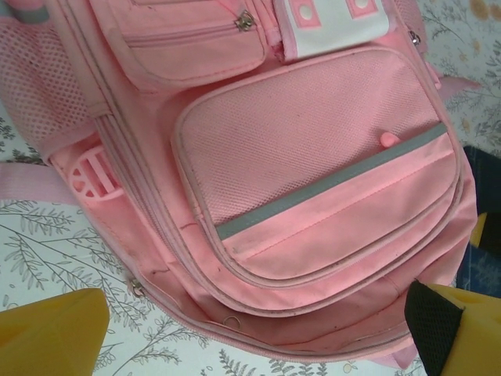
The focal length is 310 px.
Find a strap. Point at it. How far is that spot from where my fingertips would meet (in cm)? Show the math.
Where the fingertips would meet: at (259, 300), depth ~ 9.4 cm
Strap: at (25, 182), depth ~ 21.2 cm
Forward = object depth - fingertip depth = 21.2 - 9.4 = 11.8 cm
Right of the fingertips ~ -16.2 cm
Down from the fingertips ~ -3.9 cm
Total distance = sqrt(forward**2 + right**2 + down**2) = sqrt(11.8**2 + (-16.2)**2 + (-3.9)**2) = 20.4 cm
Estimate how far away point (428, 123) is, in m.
0.25
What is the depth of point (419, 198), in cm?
23.5
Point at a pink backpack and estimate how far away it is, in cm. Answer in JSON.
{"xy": [260, 152], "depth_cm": 20.3}
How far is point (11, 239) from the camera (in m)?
0.20
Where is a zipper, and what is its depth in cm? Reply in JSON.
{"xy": [243, 25], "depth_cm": 21.7}
